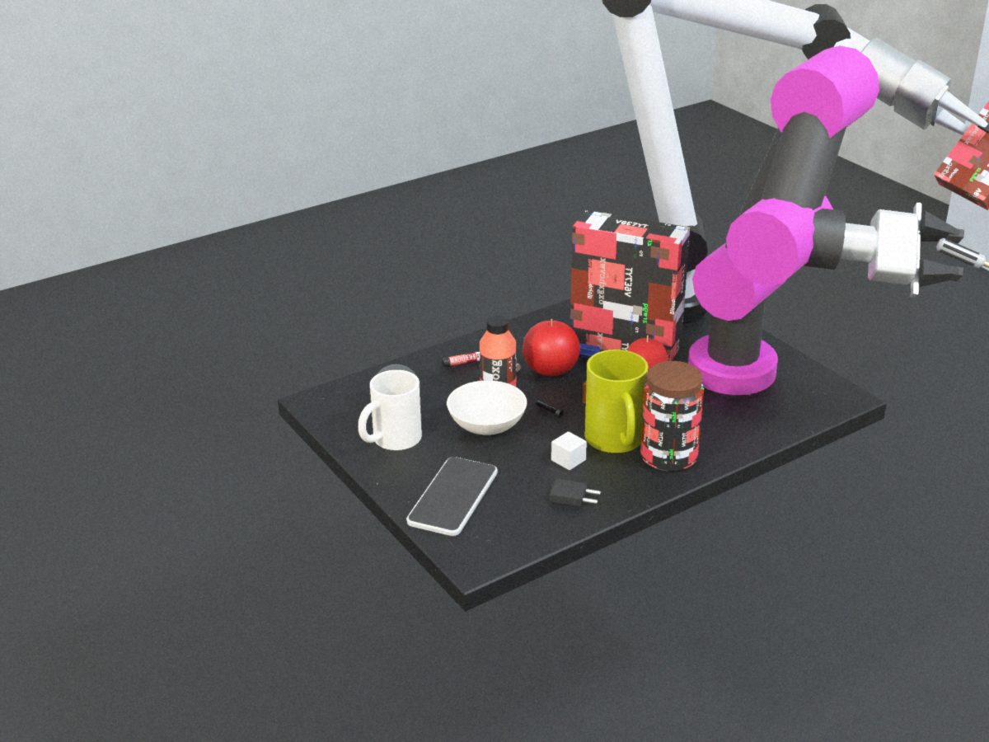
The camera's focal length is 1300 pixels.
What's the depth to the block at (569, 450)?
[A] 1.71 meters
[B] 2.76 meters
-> [A] 1.71 meters
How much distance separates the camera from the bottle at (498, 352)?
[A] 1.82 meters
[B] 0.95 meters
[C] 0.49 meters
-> [A] 1.82 meters
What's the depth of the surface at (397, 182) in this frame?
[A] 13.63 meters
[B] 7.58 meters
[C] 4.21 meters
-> [C] 4.21 meters
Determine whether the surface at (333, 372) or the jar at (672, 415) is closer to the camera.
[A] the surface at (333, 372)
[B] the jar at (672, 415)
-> [B] the jar at (672, 415)
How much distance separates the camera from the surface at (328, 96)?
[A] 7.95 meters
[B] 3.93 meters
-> [B] 3.93 meters
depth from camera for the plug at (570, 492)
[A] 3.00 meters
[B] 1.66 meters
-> [B] 1.66 meters
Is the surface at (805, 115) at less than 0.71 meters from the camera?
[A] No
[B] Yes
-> [A] No
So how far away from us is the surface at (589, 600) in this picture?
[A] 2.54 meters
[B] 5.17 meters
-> [A] 2.54 meters
